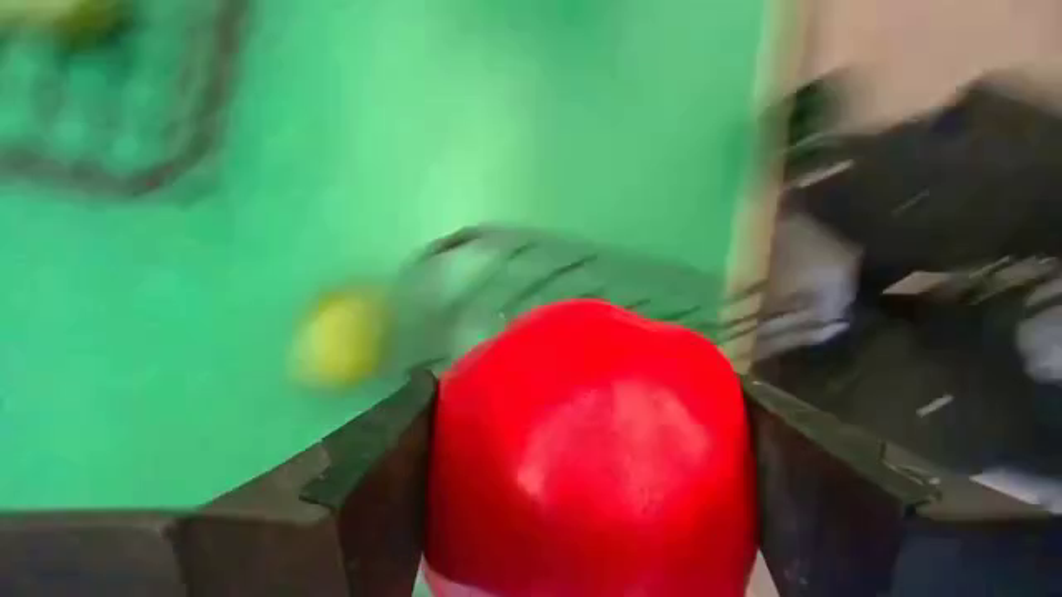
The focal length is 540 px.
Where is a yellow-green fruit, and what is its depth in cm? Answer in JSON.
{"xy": [341, 334], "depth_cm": 26.4}
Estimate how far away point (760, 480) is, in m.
0.088
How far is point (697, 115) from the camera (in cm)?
35.7
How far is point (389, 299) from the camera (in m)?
0.307
